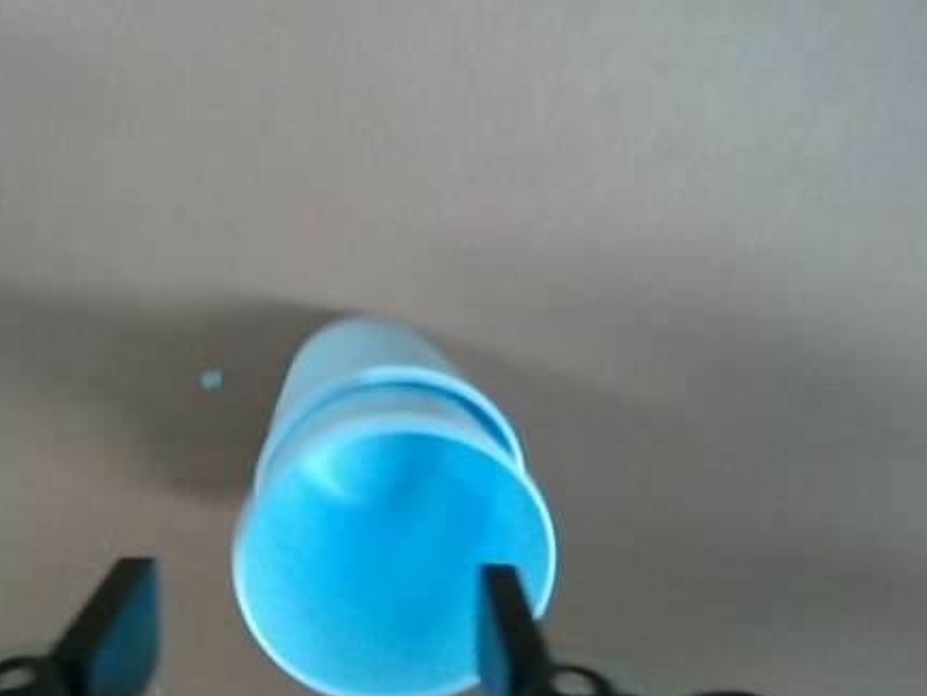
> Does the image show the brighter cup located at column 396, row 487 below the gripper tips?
No.
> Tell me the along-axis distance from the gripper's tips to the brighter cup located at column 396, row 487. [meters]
0.134 meters.
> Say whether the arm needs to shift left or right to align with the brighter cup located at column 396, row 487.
Right.
